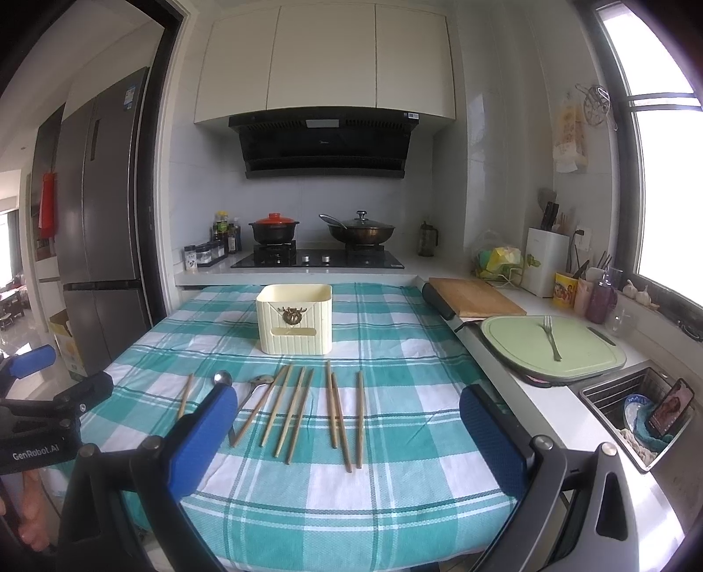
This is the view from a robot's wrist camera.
Distance of the wooden board seen at <475, 297> from the lens? [cm] Answer: I'd say 72.9 cm.
Which sits further from the lens, the fork seen at <551, 339> or point <173, 317>? Answer: That would be point <173, 317>.
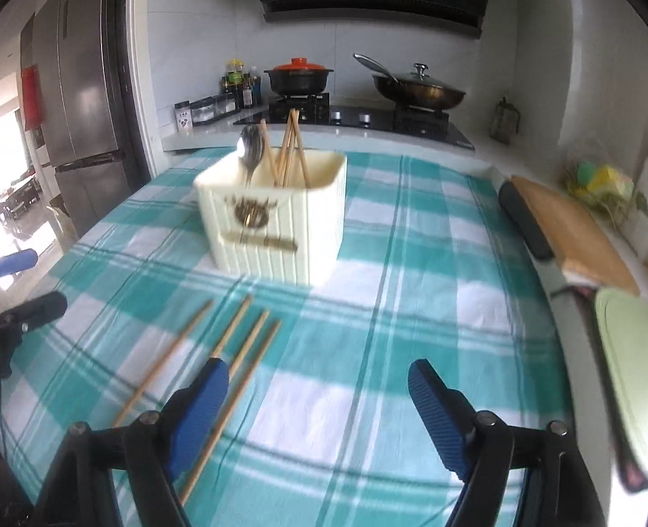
Distance of point <383, 87> from the lens? [cm] Answer: I'd say 75.6 cm.
Which sits further from the lens, the cream ribbed utensil holder seen at <277, 234> or point <278, 408>? Answer: That would be the cream ribbed utensil holder seen at <277, 234>.
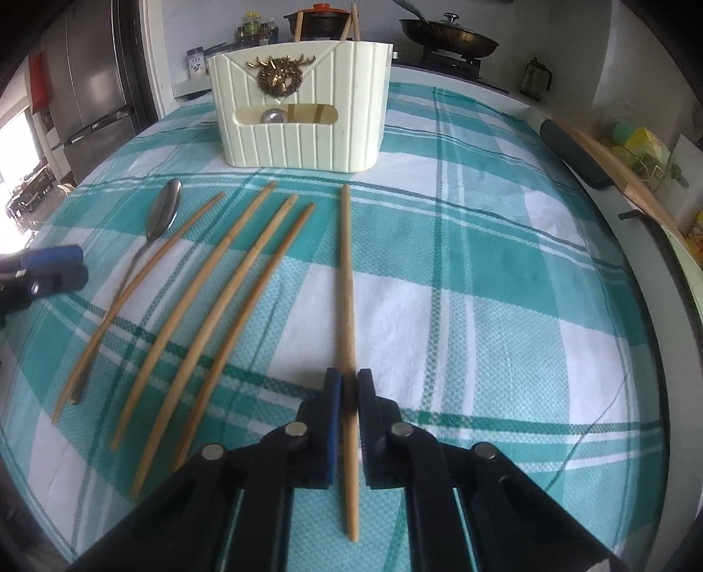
Distance of point <275, 93> from the lens? [cm] Answer: I'd say 16.5 cm.
Which sits further from the lens, point <357, 245> or point <207, 334>? Answer: That would be point <357, 245>.
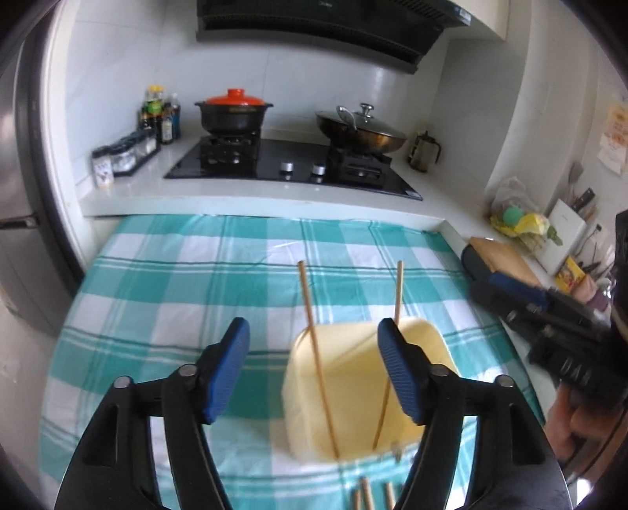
Distance of the black hob seen at <290, 165> from the lens? [cm] Answer: I'd say 61.3 cm.
Which sits further from the lens, the teal-and-white checked cloth seen at <176, 283> or the red-lidded pot seen at <234, 112>? Answer: That would be the red-lidded pot.
